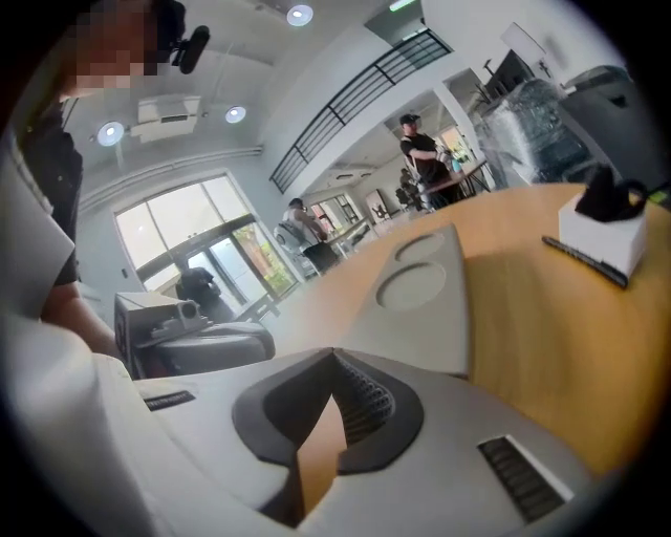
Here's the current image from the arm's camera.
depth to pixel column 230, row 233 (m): 4.28
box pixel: column 419, row 290
